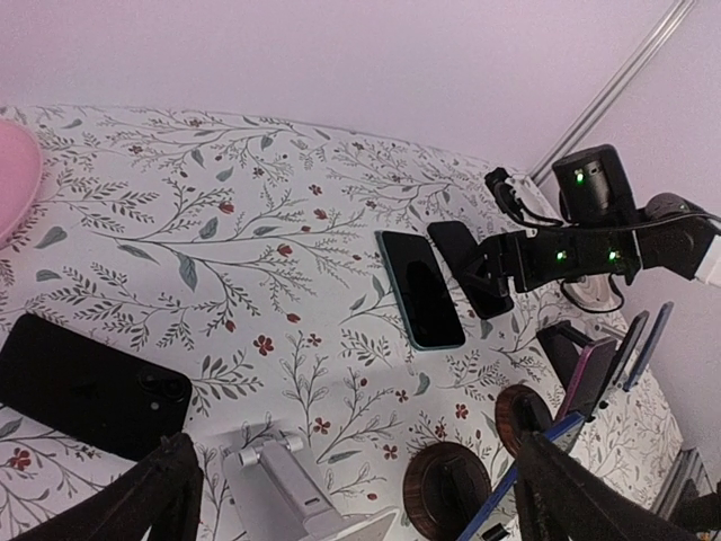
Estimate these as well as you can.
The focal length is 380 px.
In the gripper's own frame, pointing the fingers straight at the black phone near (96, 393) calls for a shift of 17.6 centimetres to the left and 8.1 centimetres down.
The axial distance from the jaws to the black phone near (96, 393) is 8.8 centimetres.
